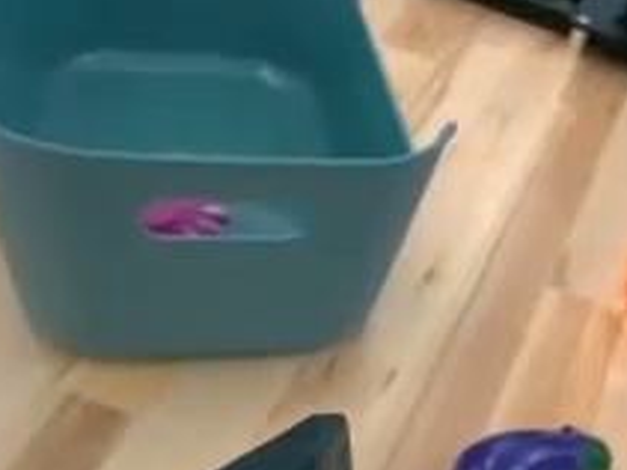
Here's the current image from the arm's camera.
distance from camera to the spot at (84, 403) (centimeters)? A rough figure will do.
41 cm
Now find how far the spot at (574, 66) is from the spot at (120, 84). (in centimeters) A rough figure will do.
32 cm
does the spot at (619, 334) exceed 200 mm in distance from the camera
yes
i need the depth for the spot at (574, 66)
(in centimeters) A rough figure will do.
70 cm
